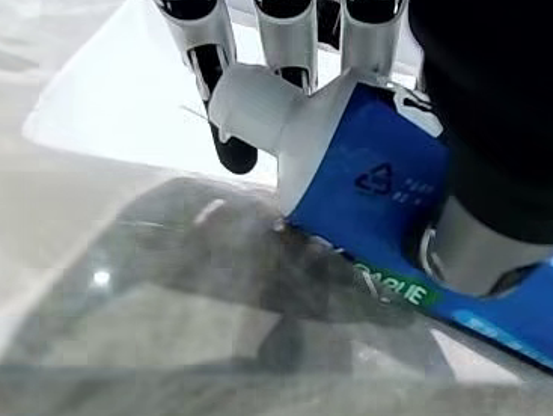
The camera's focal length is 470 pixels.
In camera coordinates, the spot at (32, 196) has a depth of 147 mm.
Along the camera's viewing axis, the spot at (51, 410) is 115 mm out.
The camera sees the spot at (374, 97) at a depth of 128 mm.
